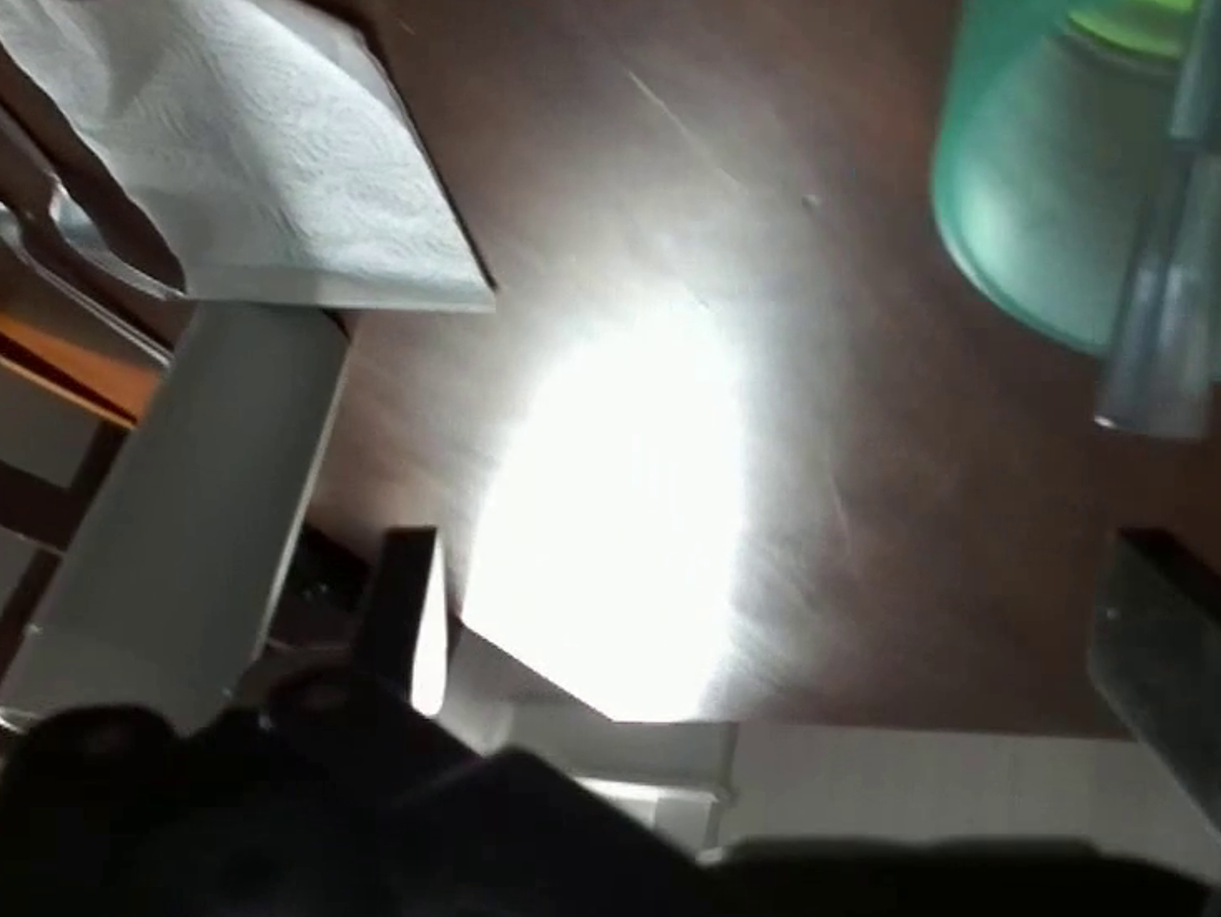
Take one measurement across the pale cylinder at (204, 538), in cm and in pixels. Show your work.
Actual size ≈ 8.3 cm
Edges: (103, 487), (284, 578)
Size in pixels = √((284 − 103)² + (578 − 487)²) = 203 px
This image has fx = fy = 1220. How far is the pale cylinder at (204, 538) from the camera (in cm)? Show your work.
Distance = focal length × actual size / size in pixels = 1220 × 8.3 / 203 = 49.9 cm
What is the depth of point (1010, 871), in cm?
9.4
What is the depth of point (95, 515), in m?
0.504
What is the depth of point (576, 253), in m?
0.461
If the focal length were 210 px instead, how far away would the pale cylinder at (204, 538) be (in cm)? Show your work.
Distance = focal length × actual size / size in pixels = 210 × 8.3 / 203 = 8.6 cm
